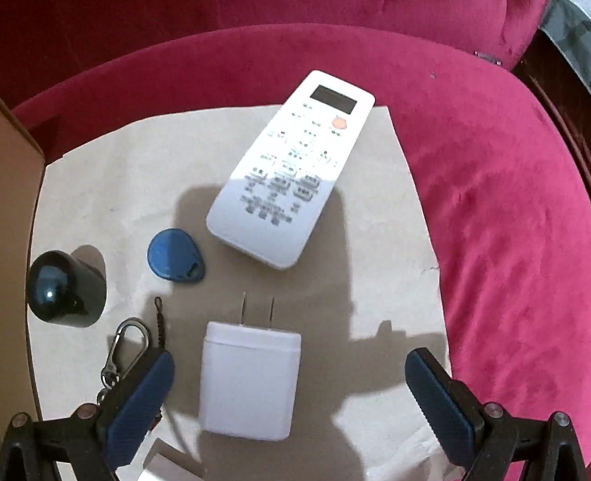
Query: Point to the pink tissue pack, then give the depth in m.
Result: I can't find the pink tissue pack in this picture.
Query: please estimate depth for the blue key fob
Result: 0.136m
Query: Measure the straight-line distance from point 327,237 to point 262,475.
Result: 0.132m
Query: Compute the norm of the vector from point 151,395 to the crimson velvet sofa at 502,249.
Result: 0.218m
